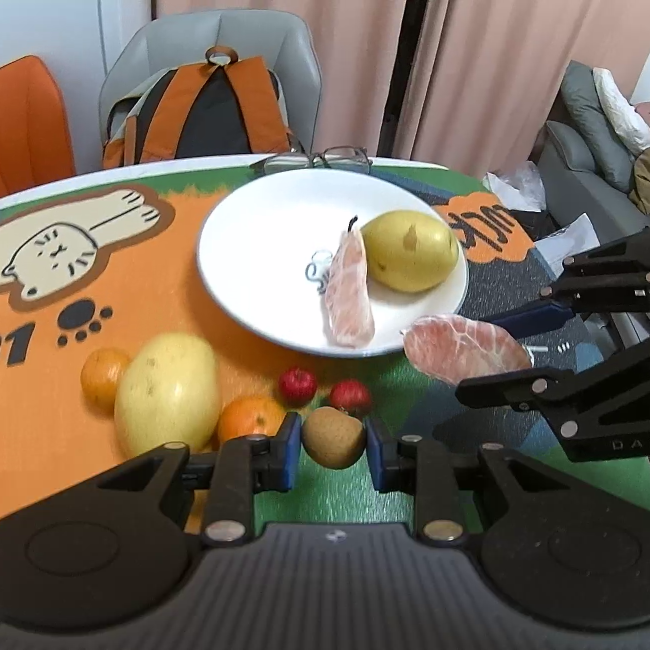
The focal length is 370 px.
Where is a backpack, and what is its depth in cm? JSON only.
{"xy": [209, 110], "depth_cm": 54.2}
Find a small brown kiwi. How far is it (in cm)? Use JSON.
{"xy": [334, 443], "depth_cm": 14.2}
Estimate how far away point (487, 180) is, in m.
1.717
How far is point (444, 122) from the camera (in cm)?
143.7
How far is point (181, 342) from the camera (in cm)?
18.8
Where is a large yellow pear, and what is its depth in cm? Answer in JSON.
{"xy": [169, 393], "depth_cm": 16.6}
